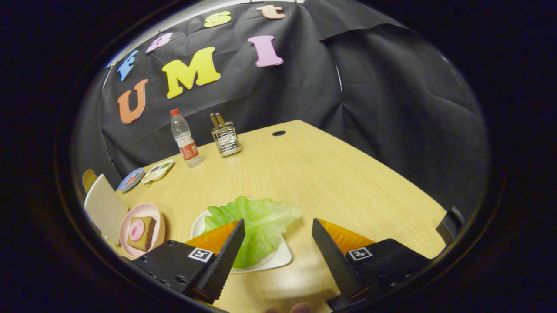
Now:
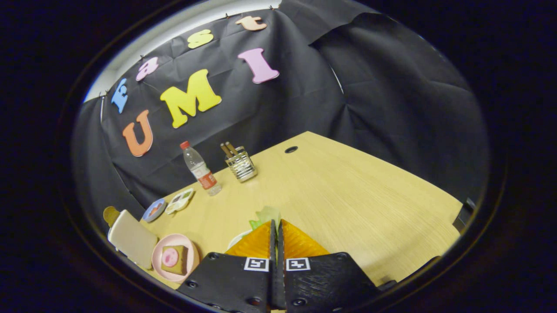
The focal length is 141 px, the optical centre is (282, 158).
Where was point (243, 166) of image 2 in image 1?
[229, 141]
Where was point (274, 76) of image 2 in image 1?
[278, 63]
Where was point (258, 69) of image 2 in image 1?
[264, 54]
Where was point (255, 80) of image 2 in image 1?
[258, 63]
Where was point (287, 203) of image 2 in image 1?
[266, 182]
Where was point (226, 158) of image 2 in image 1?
[213, 129]
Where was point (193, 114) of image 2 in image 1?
[189, 86]
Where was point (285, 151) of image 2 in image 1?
[273, 134]
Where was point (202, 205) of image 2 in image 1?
[179, 176]
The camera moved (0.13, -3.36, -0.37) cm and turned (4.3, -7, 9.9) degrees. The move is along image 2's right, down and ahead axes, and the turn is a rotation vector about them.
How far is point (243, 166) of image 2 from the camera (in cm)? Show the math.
Match in image 1: (229, 141)
Lens distortion: small
With the camera's turn undone = (229, 141) rotated by (-4.3, 7, -9.9) degrees = (247, 160)
Disparity in y = 160 - 166 = -6 px, too small to triangulate
Estimated depth ≈ 46.4 cm
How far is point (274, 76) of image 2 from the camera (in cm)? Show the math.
Match in image 1: (278, 63)
Lens distortion: too large to triangulate
Estimated depth ≈ 70.4 cm
